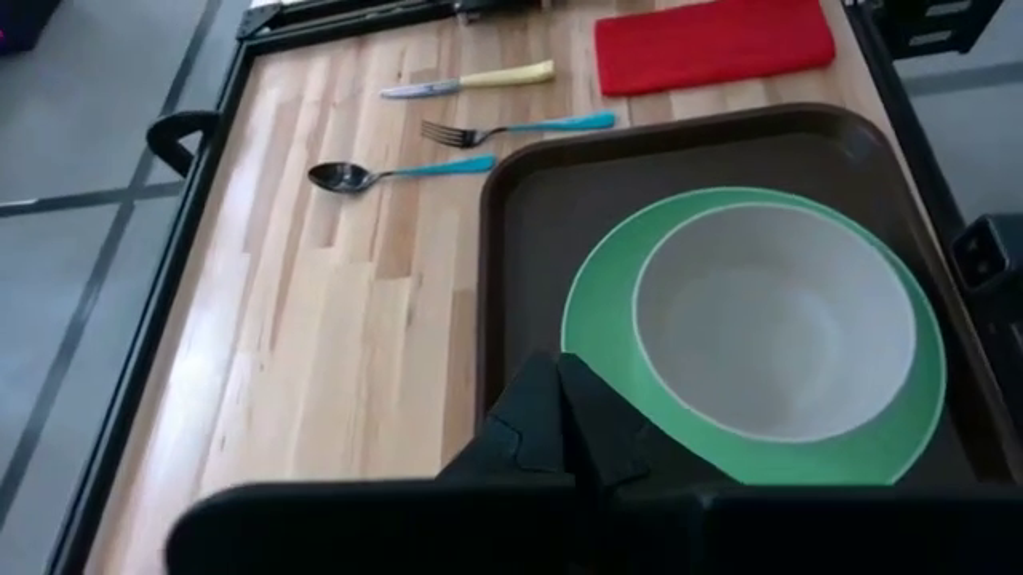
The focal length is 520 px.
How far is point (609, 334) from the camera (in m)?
0.42
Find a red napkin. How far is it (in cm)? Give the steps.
Position in the image: (723, 40)
Opposite edges: (598, 58), (827, 26)
Size in pixels = sqrt((827 - 598)^2 + (58 - 26)^2) = 231 px
Real size ≈ 23.7 cm
Distance = focal length * real size / size in pixels = 520 * 23.7 / 231 = 53.4 cm
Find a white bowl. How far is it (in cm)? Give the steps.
Position in the image: (776, 321)
Opposite edges: (774, 205), (774, 441)
Size in pixels = 441 - 205 = 236 px
Real size ≈ 16.9 cm
Distance = focal length * real size / size in pixels = 520 * 16.9 / 236 = 37.2 cm
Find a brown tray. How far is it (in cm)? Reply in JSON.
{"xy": [801, 149], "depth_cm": 47.8}
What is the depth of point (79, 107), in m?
2.29
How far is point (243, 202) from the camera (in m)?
0.61
